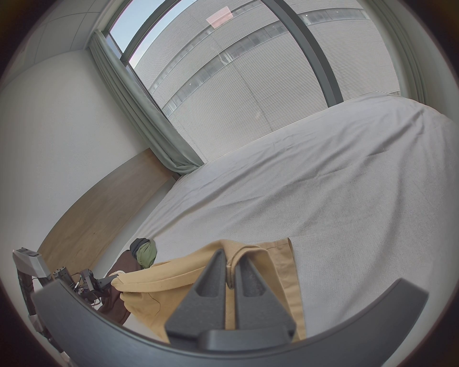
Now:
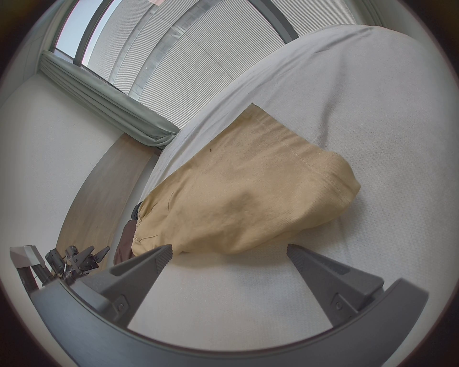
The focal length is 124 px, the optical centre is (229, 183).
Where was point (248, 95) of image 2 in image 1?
[283, 188]
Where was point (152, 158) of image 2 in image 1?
[168, 181]
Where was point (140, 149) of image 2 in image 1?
[159, 170]
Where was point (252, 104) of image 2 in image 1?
[286, 236]
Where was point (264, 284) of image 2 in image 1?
out of view
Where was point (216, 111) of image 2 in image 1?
[243, 179]
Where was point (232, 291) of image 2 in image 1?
out of view
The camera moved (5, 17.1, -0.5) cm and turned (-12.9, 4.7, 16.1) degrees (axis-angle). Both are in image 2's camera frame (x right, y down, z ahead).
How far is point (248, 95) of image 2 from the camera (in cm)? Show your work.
In image 1: (283, 188)
Lens distortion: too large to triangulate
Depth ≈ 32.8 cm
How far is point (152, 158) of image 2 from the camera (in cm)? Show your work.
In image 1: (168, 181)
Lens distortion: too large to triangulate
Depth ≈ 118.7 cm
